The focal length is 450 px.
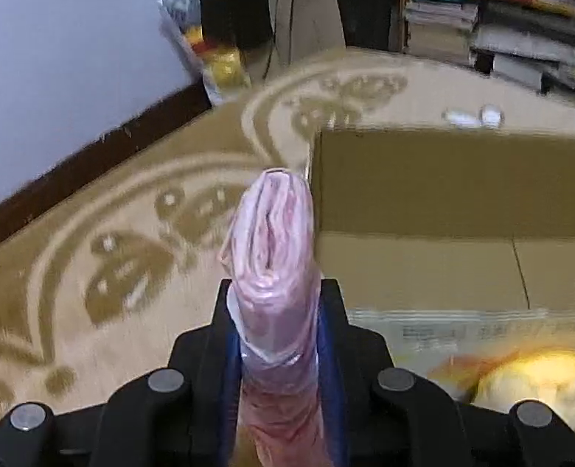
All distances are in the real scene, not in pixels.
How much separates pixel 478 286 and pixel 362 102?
0.997 ft

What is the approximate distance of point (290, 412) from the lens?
123 millimetres

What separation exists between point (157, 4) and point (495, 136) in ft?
3.796

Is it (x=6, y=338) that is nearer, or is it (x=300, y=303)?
(x=300, y=303)

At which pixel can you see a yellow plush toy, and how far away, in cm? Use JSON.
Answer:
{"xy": [544, 384], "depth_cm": 19.5}

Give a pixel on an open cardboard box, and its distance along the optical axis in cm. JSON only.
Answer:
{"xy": [478, 226], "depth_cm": 34.8}

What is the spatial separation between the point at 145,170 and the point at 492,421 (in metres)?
0.462

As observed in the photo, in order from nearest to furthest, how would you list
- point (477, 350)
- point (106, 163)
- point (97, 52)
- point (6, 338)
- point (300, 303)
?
point (300, 303)
point (477, 350)
point (6, 338)
point (97, 52)
point (106, 163)

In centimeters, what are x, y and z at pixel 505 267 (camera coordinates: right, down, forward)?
(17.7, 3.2, 34.2)

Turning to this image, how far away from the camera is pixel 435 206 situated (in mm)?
336

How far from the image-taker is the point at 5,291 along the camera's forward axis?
360mm

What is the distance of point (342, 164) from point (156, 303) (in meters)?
0.174

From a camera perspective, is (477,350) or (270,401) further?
(477,350)

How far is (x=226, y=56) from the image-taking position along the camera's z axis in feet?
3.916

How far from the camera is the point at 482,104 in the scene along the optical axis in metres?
0.526

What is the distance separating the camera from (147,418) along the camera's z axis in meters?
0.067

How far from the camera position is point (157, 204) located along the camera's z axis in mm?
436

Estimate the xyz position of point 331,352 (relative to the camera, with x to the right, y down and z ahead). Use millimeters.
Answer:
(9, 24, 89)

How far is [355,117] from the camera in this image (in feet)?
1.716

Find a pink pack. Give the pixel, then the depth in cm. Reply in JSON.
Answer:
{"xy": [273, 285], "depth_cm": 10.1}
